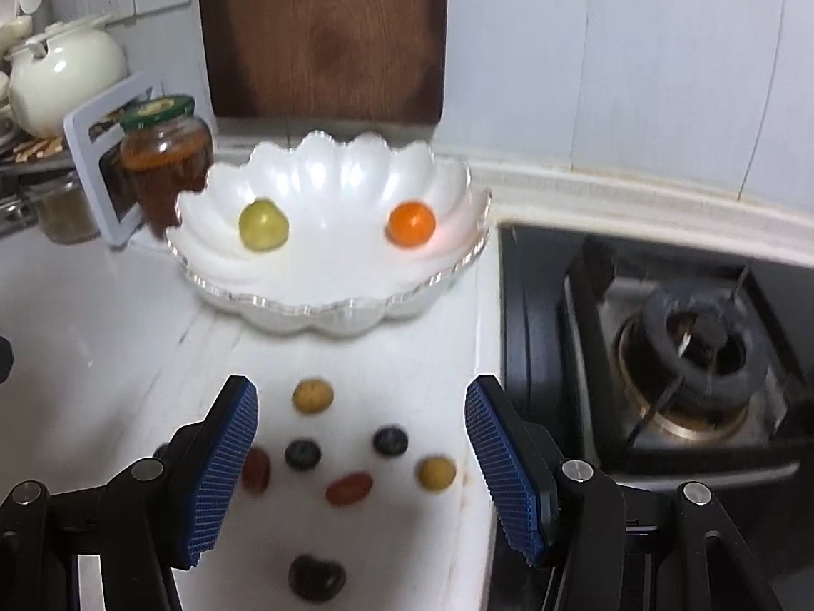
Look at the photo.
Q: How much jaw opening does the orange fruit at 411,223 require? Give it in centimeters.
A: 4.4 cm
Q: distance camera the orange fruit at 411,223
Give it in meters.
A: 0.399 m
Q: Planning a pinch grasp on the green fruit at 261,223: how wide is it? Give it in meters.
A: 0.047 m
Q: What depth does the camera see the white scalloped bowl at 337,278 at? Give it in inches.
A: 15.4 in
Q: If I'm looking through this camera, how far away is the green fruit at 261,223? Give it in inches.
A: 15.7 in
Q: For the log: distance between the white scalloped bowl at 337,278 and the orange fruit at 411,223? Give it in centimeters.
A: 8.4 cm
